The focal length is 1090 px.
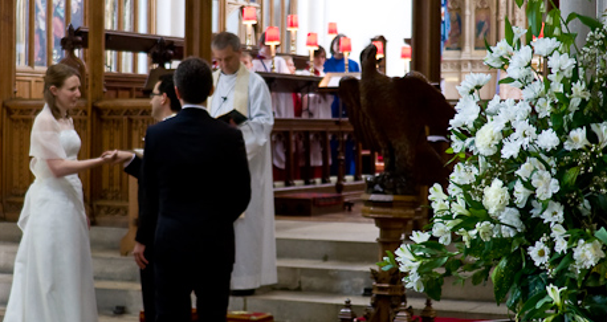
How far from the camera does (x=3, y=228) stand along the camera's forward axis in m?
8.02

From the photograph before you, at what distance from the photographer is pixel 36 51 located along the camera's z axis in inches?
447

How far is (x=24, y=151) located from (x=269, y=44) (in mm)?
4964

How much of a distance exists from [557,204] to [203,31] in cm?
575

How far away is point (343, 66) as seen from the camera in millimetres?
12634

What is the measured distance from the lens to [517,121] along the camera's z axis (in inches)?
98.1

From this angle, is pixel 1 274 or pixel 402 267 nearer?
pixel 402 267

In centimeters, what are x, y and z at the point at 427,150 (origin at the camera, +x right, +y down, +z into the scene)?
(52, -4, 465)

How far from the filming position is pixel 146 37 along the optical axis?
29.1ft

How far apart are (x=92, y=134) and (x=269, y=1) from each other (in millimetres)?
8046

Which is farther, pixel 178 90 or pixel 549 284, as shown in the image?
pixel 178 90

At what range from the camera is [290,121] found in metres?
9.49

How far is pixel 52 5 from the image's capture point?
1149cm

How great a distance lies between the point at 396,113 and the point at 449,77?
38.6 feet

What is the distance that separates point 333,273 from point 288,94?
4.30 meters

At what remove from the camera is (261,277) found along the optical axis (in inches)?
251

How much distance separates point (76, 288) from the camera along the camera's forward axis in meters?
5.52

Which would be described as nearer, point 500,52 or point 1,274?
point 500,52

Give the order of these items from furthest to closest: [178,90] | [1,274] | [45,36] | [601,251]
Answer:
1. [45,36]
2. [1,274]
3. [178,90]
4. [601,251]

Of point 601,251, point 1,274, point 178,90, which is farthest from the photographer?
point 1,274

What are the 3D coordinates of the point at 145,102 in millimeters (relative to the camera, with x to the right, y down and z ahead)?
(-1115, -411, 7637)

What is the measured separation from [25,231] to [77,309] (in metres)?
0.49

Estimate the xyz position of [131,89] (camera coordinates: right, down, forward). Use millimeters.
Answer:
(-1839, -768, 11616)
